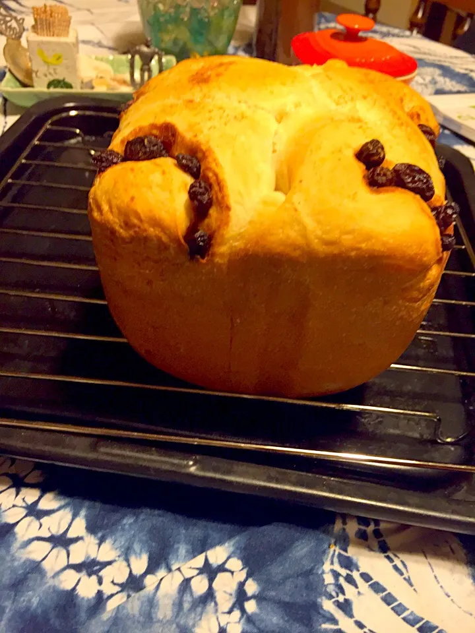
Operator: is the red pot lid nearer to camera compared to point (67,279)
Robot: no
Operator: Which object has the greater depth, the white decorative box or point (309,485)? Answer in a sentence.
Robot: The white decorative box is deeper.
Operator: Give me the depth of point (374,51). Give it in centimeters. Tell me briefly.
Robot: Around 57.1 centimetres.
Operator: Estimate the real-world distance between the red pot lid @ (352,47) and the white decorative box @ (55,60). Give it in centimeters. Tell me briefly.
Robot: Best guess: 22.5 centimetres.
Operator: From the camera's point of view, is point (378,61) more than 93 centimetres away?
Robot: no
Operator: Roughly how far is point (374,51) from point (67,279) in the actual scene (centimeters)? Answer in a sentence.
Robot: I get 28.0 centimetres.
